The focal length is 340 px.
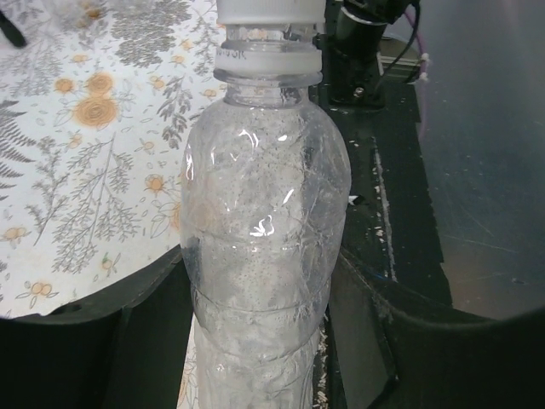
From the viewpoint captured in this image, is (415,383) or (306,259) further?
(306,259)

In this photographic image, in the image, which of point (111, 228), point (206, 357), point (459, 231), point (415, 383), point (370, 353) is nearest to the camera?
point (415, 383)

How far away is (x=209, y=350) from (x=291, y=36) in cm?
10.9

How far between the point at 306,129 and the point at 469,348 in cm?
6.6

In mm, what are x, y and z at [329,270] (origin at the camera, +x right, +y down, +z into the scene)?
(22, 21, 114)

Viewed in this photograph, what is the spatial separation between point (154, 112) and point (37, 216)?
16.1cm

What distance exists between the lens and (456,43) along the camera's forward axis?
491mm

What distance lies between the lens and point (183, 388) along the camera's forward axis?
0.261m

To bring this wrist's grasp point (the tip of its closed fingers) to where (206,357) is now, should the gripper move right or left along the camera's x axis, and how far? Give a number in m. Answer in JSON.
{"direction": "left", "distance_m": 0.022}

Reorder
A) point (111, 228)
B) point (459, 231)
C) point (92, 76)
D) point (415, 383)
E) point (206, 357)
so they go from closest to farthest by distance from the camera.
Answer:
point (415, 383), point (206, 357), point (111, 228), point (459, 231), point (92, 76)

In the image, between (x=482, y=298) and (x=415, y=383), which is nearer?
(x=415, y=383)

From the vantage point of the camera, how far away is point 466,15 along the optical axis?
1.719 ft

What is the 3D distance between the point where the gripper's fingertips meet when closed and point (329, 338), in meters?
0.189

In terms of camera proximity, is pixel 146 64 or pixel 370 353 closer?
pixel 370 353

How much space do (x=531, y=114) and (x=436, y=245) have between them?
0.263 metres

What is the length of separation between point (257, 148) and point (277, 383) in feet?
0.294

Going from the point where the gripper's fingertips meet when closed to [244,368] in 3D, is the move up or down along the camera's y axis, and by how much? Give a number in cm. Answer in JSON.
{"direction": "down", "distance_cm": 4.0}

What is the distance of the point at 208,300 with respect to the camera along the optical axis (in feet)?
0.363

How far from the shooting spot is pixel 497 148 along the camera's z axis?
40.8cm

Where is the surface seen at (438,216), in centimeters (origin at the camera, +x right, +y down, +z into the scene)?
(18.5, 0.9, 35.6)

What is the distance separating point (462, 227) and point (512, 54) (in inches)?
12.82

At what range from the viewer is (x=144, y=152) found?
35.3 centimetres

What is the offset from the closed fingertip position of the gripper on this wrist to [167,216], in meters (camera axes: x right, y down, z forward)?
(-0.094, -0.009, 0.174)

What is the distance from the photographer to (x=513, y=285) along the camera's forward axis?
329 mm

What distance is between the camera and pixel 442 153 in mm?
395

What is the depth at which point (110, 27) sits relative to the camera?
43.1cm

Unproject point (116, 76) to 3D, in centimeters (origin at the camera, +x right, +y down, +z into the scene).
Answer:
(-17.9, -15.7, 39.5)
